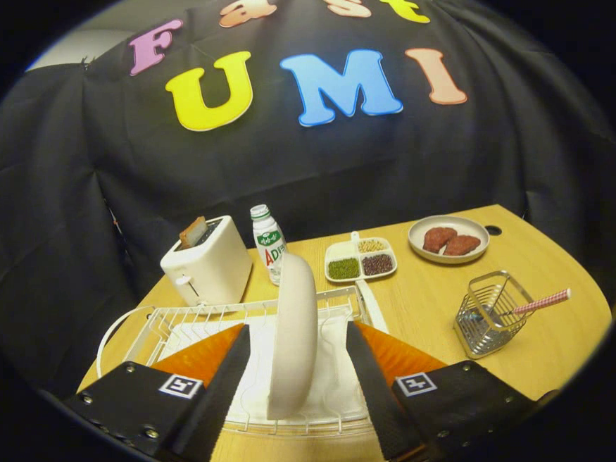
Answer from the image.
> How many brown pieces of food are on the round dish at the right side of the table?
There are two brown pieces of food on the dish.
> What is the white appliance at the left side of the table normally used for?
Toasting slices of bread.
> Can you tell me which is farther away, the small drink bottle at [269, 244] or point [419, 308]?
small drink bottle at [269, 244]
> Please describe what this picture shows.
The picture shows a gripper holding a long, pale object above a white wire rack on a wooden table, with kitchen items and food behind it and colourful letters on a black curtain.
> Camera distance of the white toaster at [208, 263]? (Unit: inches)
14.8
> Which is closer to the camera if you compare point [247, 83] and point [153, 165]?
point [247, 83]
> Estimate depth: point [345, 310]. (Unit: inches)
13.9
